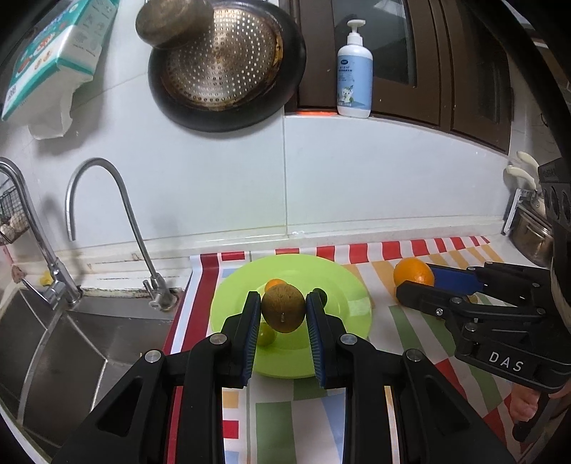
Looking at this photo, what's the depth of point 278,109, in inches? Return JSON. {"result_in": 10.6}
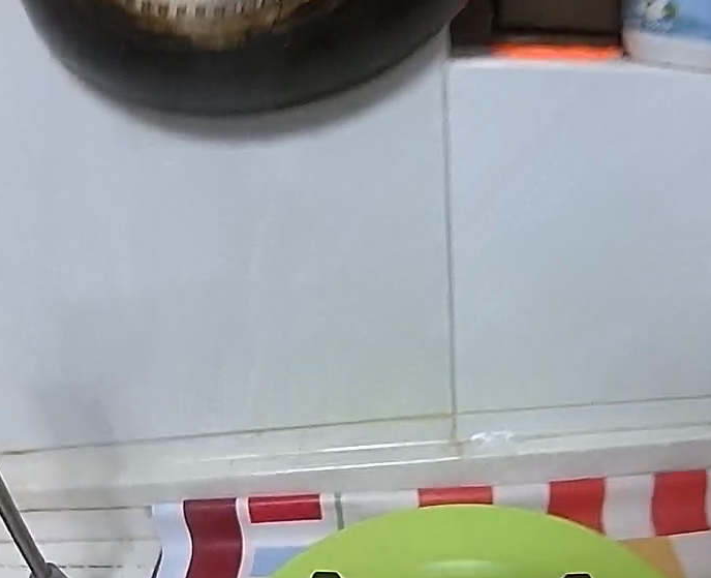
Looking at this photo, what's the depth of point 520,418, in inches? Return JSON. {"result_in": 13.3}
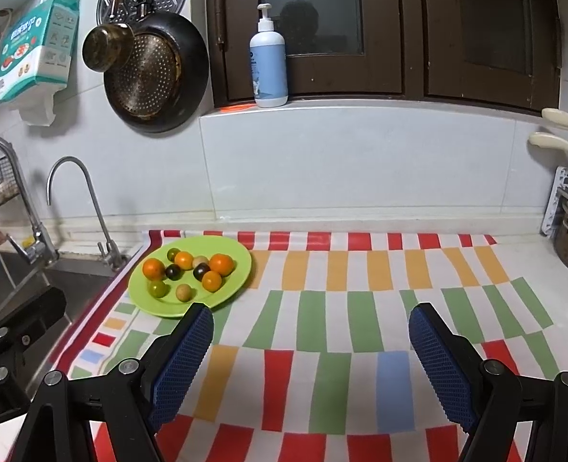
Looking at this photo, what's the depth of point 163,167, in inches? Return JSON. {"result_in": 21.4}
